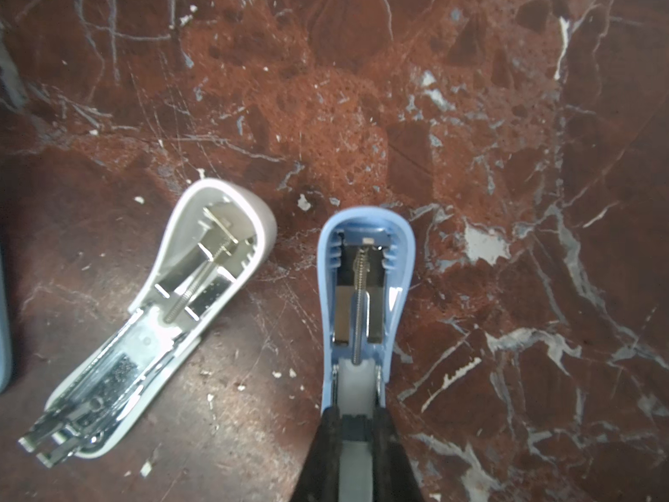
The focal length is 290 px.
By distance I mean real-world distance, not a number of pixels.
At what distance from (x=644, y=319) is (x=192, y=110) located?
0.21 m

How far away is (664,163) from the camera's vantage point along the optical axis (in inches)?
4.83

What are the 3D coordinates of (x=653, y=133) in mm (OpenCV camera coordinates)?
(145, -50, 123)

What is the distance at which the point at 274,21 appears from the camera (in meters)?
0.12

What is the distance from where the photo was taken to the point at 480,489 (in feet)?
0.38

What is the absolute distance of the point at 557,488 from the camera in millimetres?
116

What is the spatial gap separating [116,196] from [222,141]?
0.151 feet

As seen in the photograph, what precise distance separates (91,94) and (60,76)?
13mm

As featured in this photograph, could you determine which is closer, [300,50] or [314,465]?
[314,465]

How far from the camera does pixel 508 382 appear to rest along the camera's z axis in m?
0.12

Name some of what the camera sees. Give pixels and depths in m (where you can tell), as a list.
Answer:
- white stapler (151, 325): 0.101 m
- blue stapler (365, 281)

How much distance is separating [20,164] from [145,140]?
0.05 meters

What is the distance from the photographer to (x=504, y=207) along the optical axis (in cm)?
12.1

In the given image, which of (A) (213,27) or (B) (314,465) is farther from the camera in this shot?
(A) (213,27)

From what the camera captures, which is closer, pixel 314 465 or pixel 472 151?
pixel 314 465

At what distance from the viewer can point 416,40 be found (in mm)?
125

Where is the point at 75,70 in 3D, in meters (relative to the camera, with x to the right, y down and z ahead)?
(-0.103, -0.067, 0.124)

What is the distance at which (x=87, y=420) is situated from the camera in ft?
0.36
